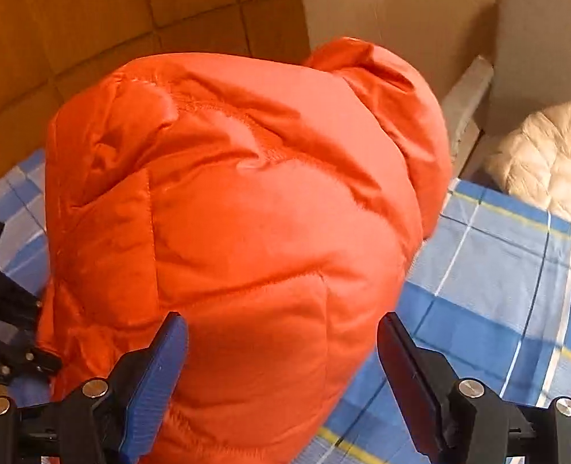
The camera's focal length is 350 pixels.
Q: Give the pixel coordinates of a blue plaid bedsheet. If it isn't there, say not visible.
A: (541, 306)
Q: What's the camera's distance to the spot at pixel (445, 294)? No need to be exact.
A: The camera is 303mm from the spot at pixel (445, 294).
